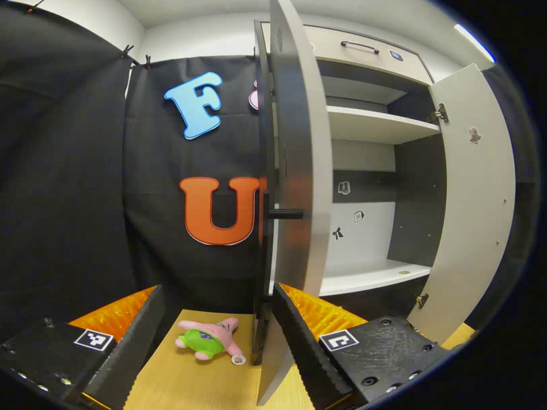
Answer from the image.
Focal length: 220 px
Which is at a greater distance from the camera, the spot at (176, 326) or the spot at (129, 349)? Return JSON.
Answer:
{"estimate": "spot at (176, 326)"}
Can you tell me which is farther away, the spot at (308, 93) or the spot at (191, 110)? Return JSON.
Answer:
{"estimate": "spot at (191, 110)"}
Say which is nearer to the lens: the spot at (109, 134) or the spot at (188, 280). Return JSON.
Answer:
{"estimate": "spot at (109, 134)"}
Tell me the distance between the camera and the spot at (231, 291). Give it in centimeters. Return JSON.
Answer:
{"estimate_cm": 79.1}
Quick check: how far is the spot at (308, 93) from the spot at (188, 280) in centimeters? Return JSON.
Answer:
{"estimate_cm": 82.7}
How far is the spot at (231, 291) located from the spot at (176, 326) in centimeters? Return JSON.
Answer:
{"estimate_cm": 27.1}
